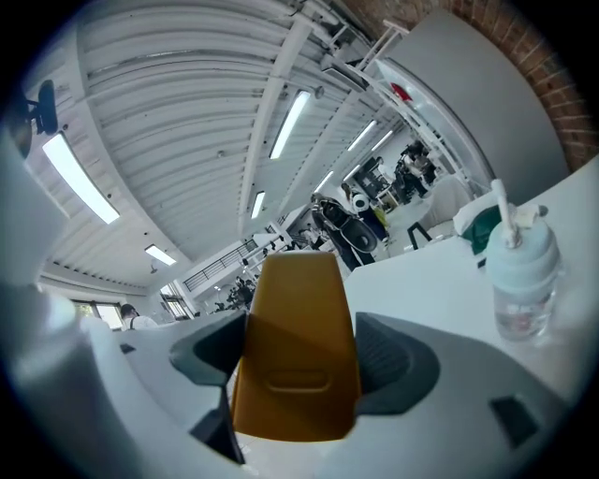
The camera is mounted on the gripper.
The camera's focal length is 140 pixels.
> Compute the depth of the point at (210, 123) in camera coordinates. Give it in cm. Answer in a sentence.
Relative to the camera, the point at (210, 123) sits at a depth of 133.7cm.
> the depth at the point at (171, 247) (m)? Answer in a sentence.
Relative to the camera, the point at (171, 247) sits at a depth of 2.619m.
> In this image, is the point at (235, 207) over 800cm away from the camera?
No.
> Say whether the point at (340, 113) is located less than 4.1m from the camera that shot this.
Yes.
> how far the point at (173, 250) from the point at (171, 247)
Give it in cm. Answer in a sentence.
A straight line from the point at (173, 250) to the point at (171, 247) would be 17.9cm long.
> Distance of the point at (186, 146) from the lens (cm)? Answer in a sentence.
In camera coordinates, the point at (186, 146) has a depth of 138.7cm.
